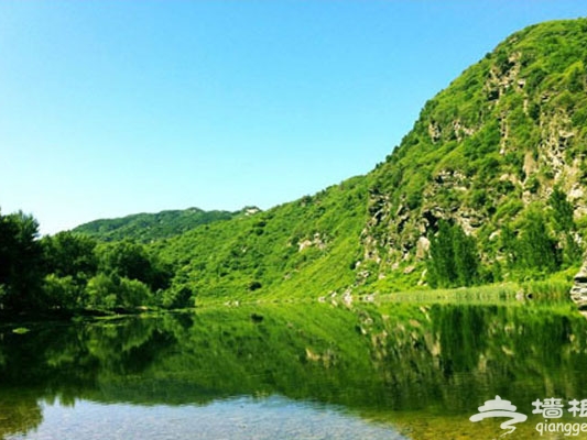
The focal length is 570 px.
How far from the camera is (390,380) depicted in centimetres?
2712

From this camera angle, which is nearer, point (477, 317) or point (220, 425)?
point (220, 425)

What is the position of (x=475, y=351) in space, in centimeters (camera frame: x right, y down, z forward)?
(1105, 800, 3444)

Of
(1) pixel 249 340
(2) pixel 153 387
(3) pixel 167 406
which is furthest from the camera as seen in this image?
(1) pixel 249 340

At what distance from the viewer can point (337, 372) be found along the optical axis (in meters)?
30.8

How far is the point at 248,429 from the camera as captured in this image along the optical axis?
20.0 meters

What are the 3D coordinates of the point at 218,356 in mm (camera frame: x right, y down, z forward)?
(-5558, 10198, 42628)

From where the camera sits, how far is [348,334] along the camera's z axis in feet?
177

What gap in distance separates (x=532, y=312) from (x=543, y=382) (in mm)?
40666

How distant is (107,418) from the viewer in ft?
76.7

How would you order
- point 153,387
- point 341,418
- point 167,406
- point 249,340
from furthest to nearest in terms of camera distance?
point 249,340 > point 153,387 > point 167,406 > point 341,418

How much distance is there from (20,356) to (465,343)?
34.4 m

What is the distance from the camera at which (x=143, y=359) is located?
43.4 m

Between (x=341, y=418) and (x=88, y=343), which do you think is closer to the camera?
(x=341, y=418)

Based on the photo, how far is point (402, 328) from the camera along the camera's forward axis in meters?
57.2

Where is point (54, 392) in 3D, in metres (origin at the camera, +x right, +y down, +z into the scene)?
(-12.41, 8.96, 30.02)

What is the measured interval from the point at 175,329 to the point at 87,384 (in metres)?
46.3

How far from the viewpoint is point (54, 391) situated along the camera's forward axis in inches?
1196

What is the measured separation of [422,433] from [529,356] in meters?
16.0

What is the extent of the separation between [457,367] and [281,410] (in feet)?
36.1

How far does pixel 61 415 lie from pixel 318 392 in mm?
11027

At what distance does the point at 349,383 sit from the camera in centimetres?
2705

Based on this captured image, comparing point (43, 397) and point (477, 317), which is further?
point (477, 317)
